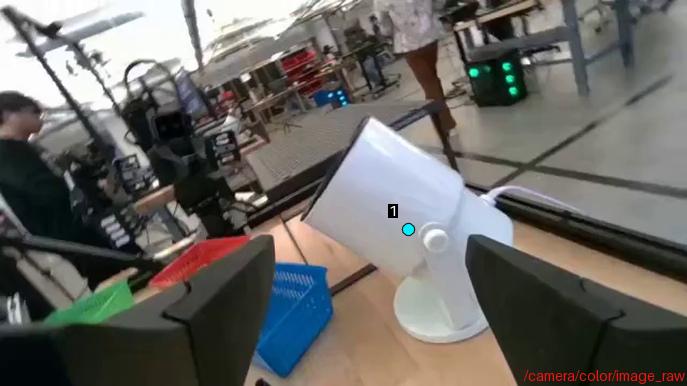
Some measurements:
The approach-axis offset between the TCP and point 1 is 130 mm.
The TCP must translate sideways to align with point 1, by 37 mm to the right.
